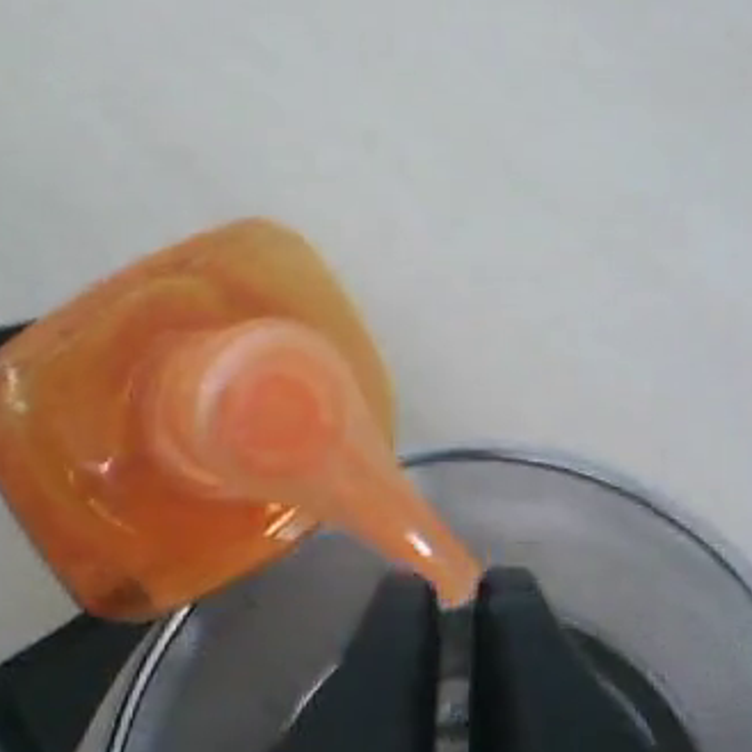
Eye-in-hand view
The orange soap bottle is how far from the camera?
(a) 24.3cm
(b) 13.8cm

(a)

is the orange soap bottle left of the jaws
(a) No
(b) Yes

(b)

